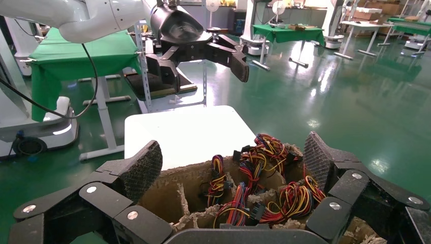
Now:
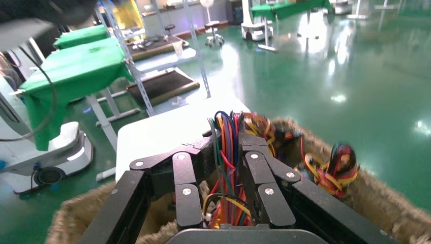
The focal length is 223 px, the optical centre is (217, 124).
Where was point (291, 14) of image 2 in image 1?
[289, 40]
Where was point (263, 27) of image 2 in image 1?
[260, 45]
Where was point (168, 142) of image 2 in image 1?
[174, 139]
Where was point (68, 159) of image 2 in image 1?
[54, 133]
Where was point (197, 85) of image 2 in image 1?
[194, 87]
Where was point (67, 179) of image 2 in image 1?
[47, 152]
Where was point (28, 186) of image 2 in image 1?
[5, 153]
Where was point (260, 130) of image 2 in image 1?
[276, 151]
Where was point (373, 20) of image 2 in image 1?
[356, 60]
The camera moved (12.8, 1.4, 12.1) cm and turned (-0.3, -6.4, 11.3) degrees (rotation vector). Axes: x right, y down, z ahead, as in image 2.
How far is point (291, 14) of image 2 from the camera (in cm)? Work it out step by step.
Same point in image 1: (289, 40)
Lens distortion: small
Corrected for the turn = (289, 40) rotated by (0.3, 6.4, -11.3) degrees = (299, 20)
Shift in x = 299 - 291 = 8 px, too small to triangulate
Estimated depth ≈ 317.1 cm
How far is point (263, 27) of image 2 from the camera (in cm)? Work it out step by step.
Same point in image 1: (260, 45)
Lens distortion: small
Corrected for the turn = (260, 45) rotated by (0.3, 6.4, -11.3) degrees = (269, 32)
Shift in x = 269 - 263 = 6 px, too small to triangulate
Estimated depth ≈ 376.4 cm
